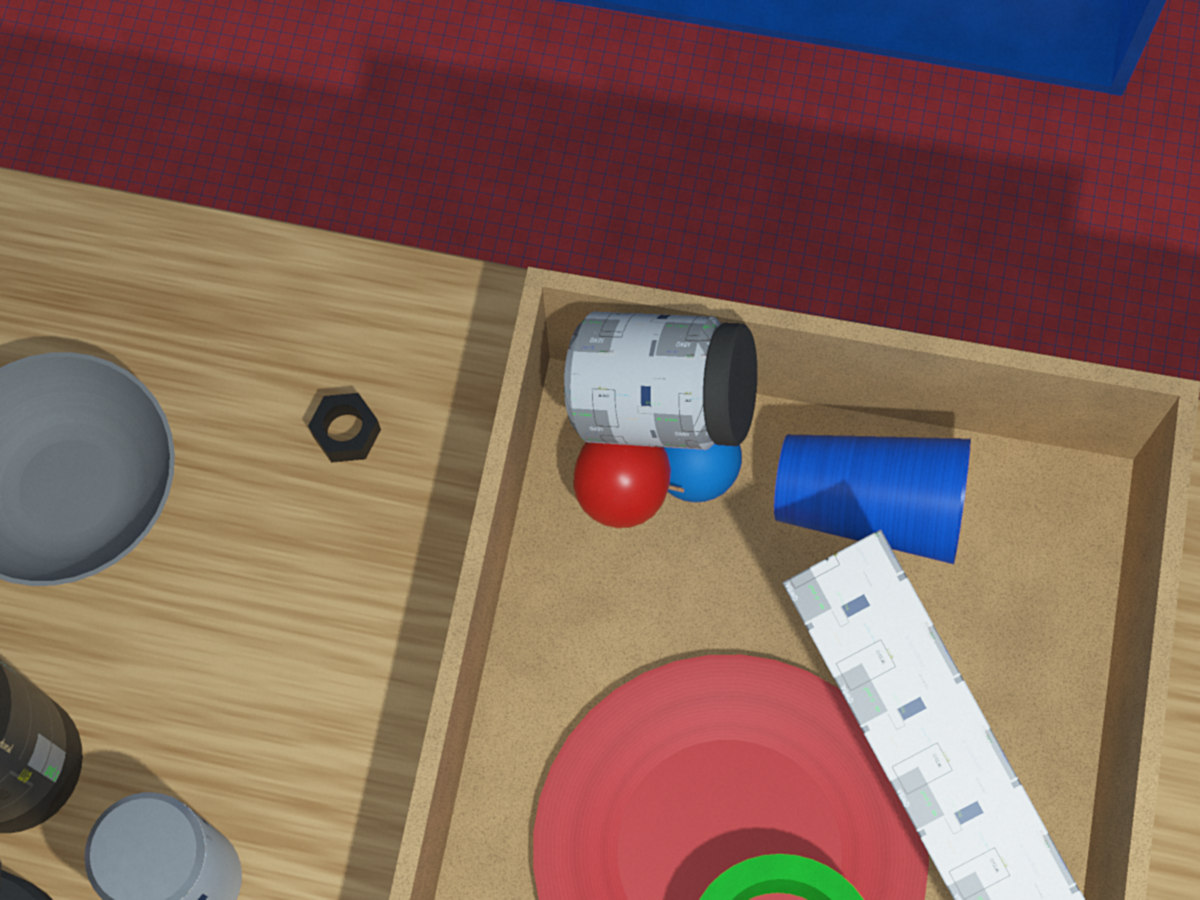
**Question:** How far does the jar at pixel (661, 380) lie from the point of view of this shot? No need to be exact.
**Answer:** 1.2 m

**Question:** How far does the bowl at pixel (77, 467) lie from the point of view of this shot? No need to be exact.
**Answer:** 1.3 m

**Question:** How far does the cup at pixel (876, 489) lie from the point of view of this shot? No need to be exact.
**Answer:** 1.2 m

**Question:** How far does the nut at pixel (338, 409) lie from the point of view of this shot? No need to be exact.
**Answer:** 1.3 m

